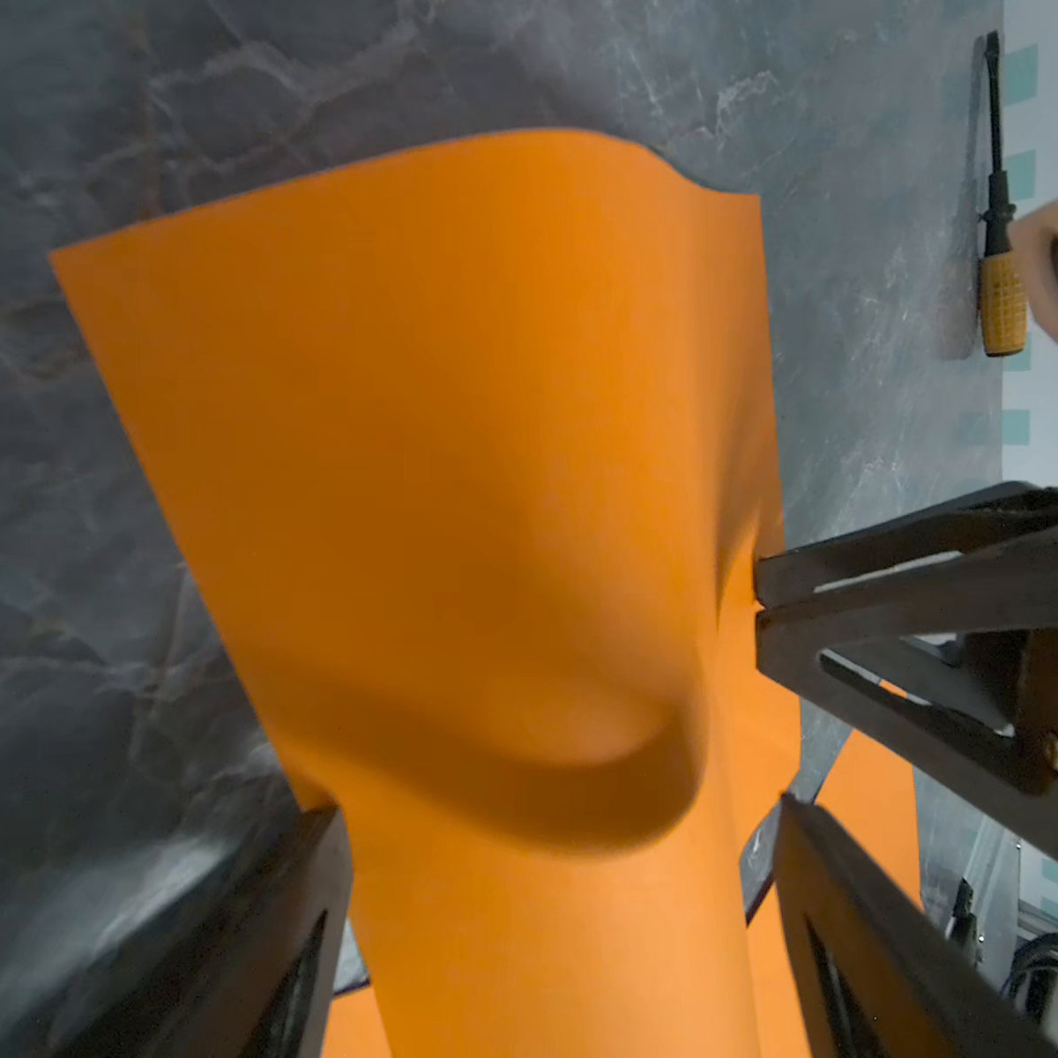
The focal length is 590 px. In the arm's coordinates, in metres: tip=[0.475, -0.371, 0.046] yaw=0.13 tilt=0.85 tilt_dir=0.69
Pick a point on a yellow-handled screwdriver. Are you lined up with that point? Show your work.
Yellow-handled screwdriver: at (1000, 284)
Spot straight below the gripper: (469, 794)
Error right in the picture ≈ 0.365 m
Error up in the picture ≈ 0.160 m
Picture right, in the arm's axes = (cos(yaw), sin(yaw)) = (cos(0.13), sin(0.13)) = (0.992, 0.130)
Picture up, in the arm's axes = (-sin(yaw), cos(yaw)) = (-0.130, 0.992)
Move = error right × picture right + error up × picture up = 0.365 × (0.992, 0.130) + 0.160 × (-0.130, 0.992) = (0.341, 0.206) m
Target = tip + move = (0.475, -0.371) + (0.341, 0.206) = (0.816, -0.165) m
Length of the move = √(0.341² + 0.206²) = 0.398 m
Lined up (within 0.02 m)? 0.398 ≥ 0.02, so no
